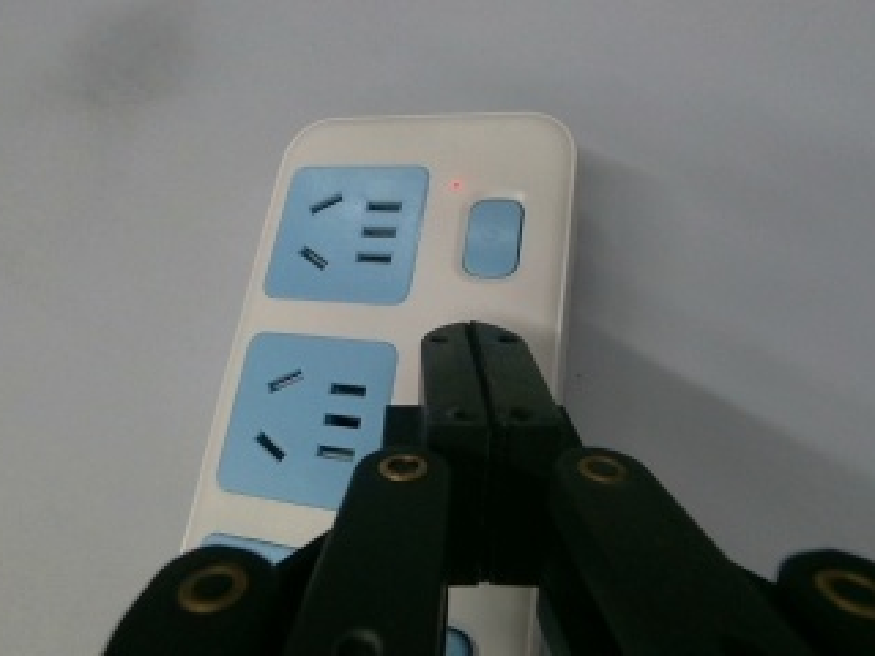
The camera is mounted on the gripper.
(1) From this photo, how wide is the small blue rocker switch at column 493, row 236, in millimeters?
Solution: ~11 mm.
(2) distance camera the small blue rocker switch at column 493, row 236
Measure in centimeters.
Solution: ~12.3 cm.
